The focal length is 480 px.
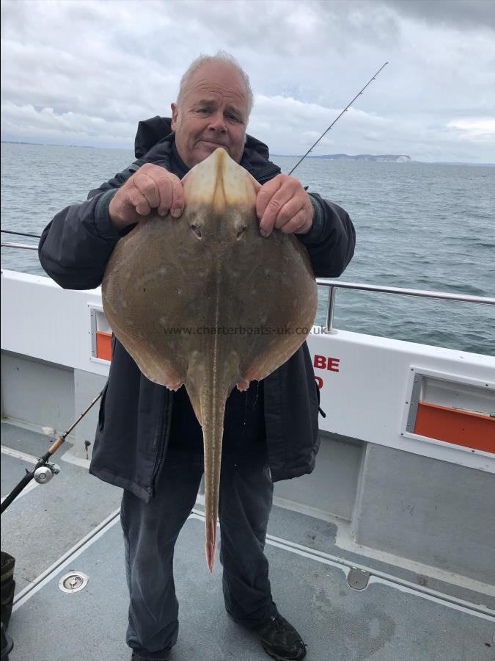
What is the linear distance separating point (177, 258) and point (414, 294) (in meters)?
1.81

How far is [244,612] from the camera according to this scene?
7.61 ft

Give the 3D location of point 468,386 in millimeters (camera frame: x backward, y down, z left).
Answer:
(-2664, 309, -1214)

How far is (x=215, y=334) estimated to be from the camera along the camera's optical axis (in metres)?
1.30

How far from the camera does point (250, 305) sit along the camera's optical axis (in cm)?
132

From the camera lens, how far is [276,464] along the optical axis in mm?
1870

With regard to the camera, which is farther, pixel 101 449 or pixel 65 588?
pixel 65 588

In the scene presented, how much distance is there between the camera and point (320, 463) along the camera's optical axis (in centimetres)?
326

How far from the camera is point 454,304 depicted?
3.79m

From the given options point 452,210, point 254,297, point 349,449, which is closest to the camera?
point 254,297

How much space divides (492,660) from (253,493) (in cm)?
145

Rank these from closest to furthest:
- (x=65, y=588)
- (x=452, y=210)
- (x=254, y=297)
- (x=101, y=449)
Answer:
(x=254, y=297), (x=101, y=449), (x=65, y=588), (x=452, y=210)

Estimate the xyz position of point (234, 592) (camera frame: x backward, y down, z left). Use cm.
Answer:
(-229, 124, 6)

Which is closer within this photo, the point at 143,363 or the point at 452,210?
the point at 143,363

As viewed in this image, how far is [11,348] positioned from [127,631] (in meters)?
2.63

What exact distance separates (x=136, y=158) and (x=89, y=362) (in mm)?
2037

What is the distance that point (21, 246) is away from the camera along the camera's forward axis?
367cm

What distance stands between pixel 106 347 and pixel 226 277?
7.91 feet

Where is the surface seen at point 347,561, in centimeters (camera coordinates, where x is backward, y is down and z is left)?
(-293, 139, -61)

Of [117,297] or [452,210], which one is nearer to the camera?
[117,297]

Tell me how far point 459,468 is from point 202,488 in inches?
66.3

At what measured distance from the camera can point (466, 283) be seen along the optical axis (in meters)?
3.37

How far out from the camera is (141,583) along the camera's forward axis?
6.42ft
